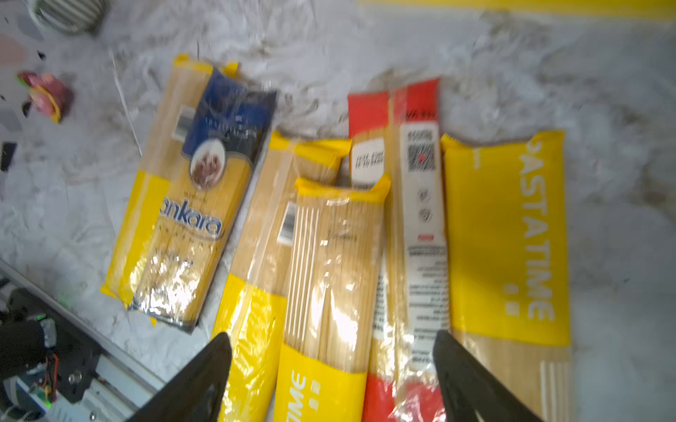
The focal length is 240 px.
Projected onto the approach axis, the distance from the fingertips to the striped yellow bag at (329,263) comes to 10cm.
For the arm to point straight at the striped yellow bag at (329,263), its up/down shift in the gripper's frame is 4cm down.
